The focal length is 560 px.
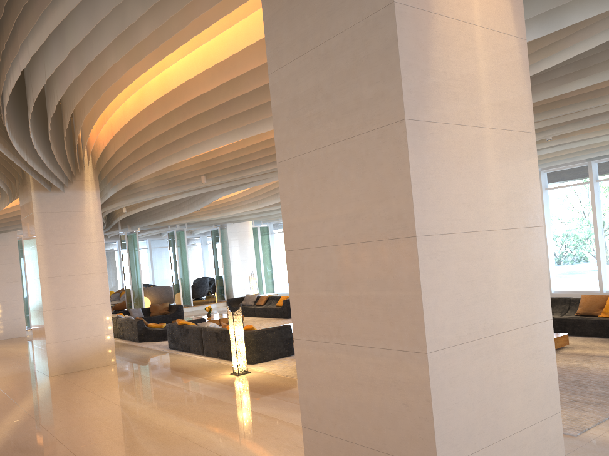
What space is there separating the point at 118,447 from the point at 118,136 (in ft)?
16.9

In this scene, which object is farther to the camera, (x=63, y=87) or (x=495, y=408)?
(x=63, y=87)

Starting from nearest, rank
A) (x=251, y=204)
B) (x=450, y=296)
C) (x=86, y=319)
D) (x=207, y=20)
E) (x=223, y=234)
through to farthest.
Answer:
(x=450, y=296)
(x=207, y=20)
(x=86, y=319)
(x=251, y=204)
(x=223, y=234)

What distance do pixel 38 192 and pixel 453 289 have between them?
9.79m

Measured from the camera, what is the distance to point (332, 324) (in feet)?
11.6

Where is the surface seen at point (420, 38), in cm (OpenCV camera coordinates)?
(64, -104, 309)

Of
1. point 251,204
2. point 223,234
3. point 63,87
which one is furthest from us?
point 223,234

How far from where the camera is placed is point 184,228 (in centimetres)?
2326

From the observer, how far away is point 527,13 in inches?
180

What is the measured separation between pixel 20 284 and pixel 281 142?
18.1m

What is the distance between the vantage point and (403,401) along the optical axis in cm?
305

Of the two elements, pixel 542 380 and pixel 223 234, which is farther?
pixel 223 234

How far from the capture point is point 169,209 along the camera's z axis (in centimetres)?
1836

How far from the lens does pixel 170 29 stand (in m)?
4.97

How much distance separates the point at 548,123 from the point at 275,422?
6181mm

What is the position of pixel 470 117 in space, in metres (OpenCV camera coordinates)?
(0.99, -0.66, 3.29)

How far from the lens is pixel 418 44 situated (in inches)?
121

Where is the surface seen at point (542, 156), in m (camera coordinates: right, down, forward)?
(5.91, -1.78, 13.72)

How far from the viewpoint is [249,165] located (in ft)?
34.9

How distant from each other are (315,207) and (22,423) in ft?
19.2

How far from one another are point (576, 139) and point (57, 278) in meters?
10.2

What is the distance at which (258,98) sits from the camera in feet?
22.0
